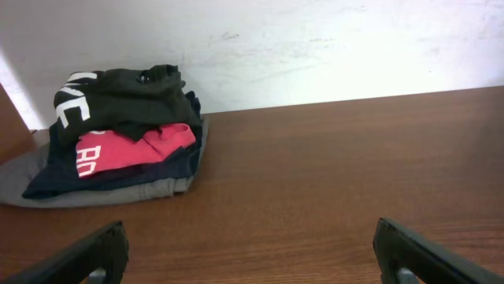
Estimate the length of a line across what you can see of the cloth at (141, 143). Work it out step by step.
Physical span ≈ 15.9 cm
Edge pixels: (77, 156), (192, 133)
Apparent span = sqrt((192 - 77)^2 + (156 - 133)^2) = 117 px
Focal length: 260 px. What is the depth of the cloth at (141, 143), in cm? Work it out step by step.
Distance from the camera = focal length * physical span / apparent span = 260 * 15.9 / 117 = 35.3 cm
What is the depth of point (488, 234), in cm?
27.3
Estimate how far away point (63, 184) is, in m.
0.358
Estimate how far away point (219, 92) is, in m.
0.603
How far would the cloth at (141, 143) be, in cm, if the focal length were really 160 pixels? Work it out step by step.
Distance from the camera = focal length * physical span / apparent span = 160 * 15.9 / 117 = 21.7 cm
